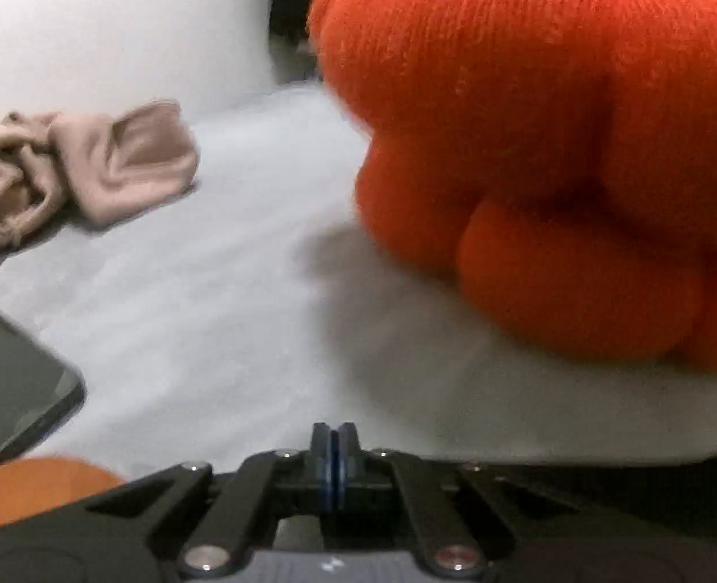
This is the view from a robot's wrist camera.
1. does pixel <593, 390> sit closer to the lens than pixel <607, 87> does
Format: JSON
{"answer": false}
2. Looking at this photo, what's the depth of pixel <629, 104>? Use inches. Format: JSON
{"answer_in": 3.8}
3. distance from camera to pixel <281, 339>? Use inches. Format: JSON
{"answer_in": 7.9}
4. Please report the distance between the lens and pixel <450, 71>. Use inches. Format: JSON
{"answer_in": 4.5}
